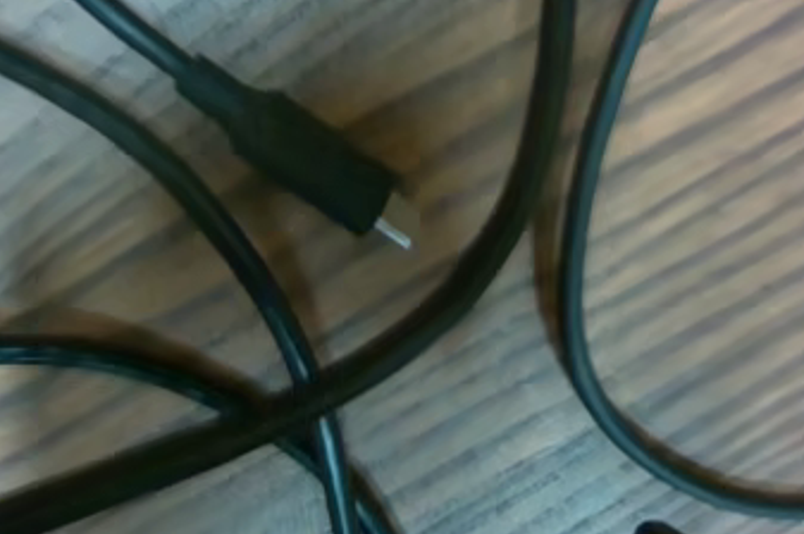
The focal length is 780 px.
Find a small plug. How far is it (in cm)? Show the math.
Location: (304, 156)
Opposite edges: (186, 72), (417, 233)
Apparent size = sqrt((417 - 186)**2 + (233 - 72)**2) = 282 px
Actual size ~ 4.3 cm
Distance = focal length * actual size / apparent size = 780 * 4.3 / 282 = 11.9 cm
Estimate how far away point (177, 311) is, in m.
0.126
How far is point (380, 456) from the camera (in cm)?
13.5
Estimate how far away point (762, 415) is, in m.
0.138
